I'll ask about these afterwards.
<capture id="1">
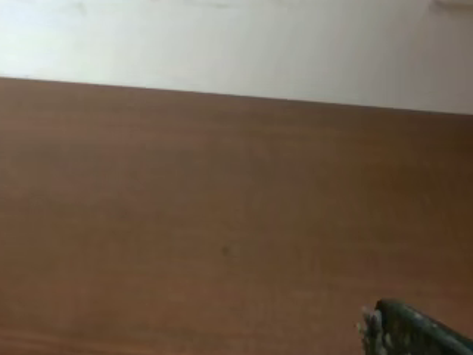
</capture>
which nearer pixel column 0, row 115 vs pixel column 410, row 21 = Pixel column 0, row 115
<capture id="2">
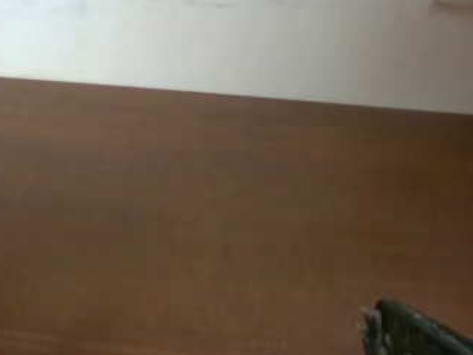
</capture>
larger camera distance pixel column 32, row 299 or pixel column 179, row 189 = Pixel column 179, row 189
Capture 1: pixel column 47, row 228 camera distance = 35.5 cm
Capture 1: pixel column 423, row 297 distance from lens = 37.4 cm
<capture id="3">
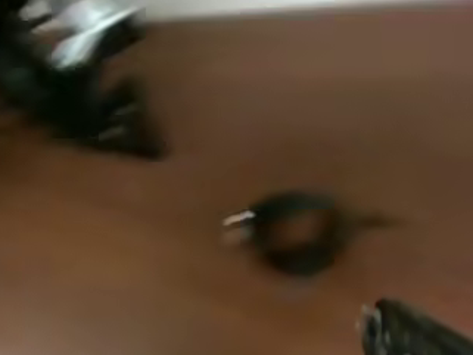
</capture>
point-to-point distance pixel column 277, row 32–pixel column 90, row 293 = 47.2 cm
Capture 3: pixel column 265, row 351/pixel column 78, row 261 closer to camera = Pixel column 265, row 351
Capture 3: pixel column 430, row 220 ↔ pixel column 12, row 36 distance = 40.3 cm
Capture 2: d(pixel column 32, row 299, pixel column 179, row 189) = 17.1 cm
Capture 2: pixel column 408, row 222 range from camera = 45.3 cm
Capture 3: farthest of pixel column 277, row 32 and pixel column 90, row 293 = Pixel column 277, row 32
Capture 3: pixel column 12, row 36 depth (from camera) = 33.2 cm
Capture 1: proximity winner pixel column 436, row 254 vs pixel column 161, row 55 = Pixel column 436, row 254
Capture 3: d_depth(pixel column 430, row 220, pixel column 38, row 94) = 14.0 cm
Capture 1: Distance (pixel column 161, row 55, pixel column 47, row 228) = 30.9 cm
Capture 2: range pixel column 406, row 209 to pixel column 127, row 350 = 29.4 cm
